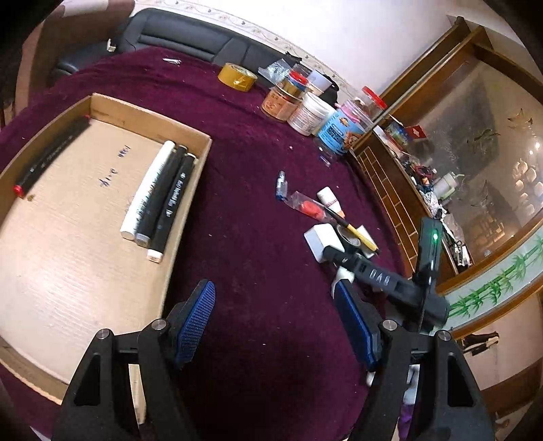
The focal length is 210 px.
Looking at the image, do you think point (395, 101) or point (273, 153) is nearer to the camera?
point (273, 153)

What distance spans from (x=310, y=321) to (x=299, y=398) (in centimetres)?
9.0

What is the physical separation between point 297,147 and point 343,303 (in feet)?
1.365

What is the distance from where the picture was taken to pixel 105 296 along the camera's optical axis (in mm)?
114

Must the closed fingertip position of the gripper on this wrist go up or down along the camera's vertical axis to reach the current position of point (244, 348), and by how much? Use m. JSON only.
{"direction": "down", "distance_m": 0.070}

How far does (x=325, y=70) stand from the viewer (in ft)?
4.232

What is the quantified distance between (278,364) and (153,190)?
205 mm

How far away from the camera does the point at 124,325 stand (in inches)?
4.45

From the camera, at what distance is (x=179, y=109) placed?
28.5cm

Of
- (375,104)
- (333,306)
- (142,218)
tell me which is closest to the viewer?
(142,218)

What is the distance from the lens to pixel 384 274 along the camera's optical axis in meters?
0.173

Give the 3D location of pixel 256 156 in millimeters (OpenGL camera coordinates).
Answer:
(-27, 121, -330)

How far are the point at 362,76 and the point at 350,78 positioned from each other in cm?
12.4

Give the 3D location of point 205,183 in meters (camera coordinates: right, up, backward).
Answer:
(-0.081, 0.055, -0.238)

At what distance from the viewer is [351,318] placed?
0.087 m

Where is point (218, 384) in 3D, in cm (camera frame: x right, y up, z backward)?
(-4.4, -12.5, -13.0)

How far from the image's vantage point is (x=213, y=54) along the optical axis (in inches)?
37.00

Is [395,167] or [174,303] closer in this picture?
[174,303]

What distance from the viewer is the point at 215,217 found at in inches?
8.65

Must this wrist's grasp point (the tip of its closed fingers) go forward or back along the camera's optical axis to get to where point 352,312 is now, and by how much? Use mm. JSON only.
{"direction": "back", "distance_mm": 44}

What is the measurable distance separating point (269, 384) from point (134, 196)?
218 millimetres

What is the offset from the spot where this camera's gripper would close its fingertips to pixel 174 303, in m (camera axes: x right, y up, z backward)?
(-0.080, -0.025, -0.018)

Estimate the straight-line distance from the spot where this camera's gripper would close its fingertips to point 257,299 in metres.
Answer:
0.076

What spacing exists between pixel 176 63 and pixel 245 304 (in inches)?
23.65

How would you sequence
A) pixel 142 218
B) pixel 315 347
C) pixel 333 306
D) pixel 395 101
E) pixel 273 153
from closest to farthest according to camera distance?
pixel 142 218, pixel 315 347, pixel 333 306, pixel 273 153, pixel 395 101

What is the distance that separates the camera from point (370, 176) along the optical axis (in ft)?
3.934

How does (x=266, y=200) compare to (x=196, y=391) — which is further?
(x=266, y=200)
